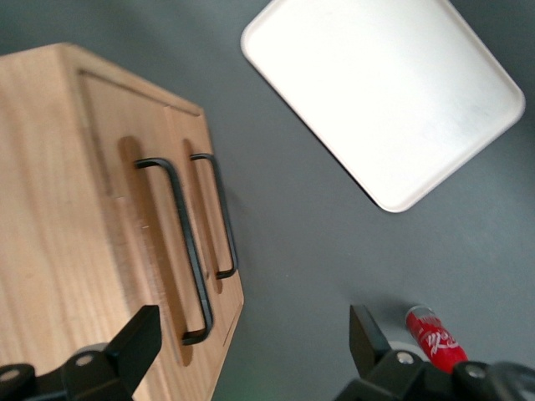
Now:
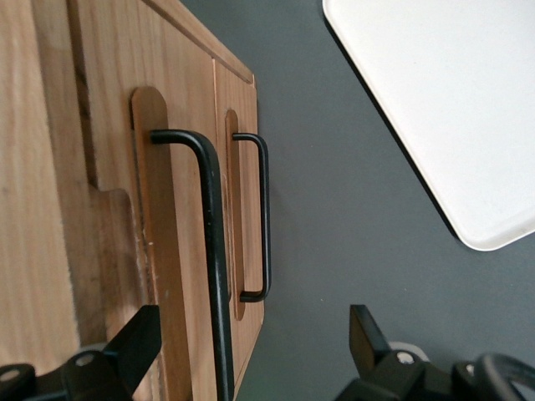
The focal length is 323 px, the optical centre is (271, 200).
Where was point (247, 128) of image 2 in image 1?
[201, 149]
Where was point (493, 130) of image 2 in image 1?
[385, 121]
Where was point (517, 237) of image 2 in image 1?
[419, 197]
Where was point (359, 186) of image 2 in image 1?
[297, 180]
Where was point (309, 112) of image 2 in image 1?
[249, 130]
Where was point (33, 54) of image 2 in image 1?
[76, 132]
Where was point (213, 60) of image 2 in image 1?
[166, 107]
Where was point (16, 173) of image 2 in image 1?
[73, 192]
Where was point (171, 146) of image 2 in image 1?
[148, 169]
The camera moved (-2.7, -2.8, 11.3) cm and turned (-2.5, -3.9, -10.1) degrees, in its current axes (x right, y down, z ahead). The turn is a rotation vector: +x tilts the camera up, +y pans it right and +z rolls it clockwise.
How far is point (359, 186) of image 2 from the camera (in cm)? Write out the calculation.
Same point in image 1: (297, 180)
Lens distortion: small
With the camera's turn undone = (297, 180) rotated by (2.5, 3.9, 10.1) degrees = (324, 173)
Disparity in x = 324 − 359 = -35 px
Pixels from centre = 324 − 271 = 53 px
Depth = (focal length × move right − pixels from centre × move ahead) / disparity = (323 × (-2.7) − 53 × 11.3) / (-35) = (-872.1 − 598.9) / (-35) = -1471 / (-35) = 42.0 cm
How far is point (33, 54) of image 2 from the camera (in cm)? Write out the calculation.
Same point in image 1: (76, 132)
Lens distortion: small
With the camera's turn undone = (76, 132) rotated by (2.5, 3.9, 10.1) degrees = (118, 89)
Disparity in x = 118 − 33 = 85 px
Pixels from centre = 118 − 271 = -153 px
Depth = (focal length × move right − pixels from centre × move ahead) / disparity = (323 × (-2.7) − (-153) × 11.3) / 85 = (-872.1 − (-1728.9)) / 85 = 856.8 / 85 = 10.1 cm
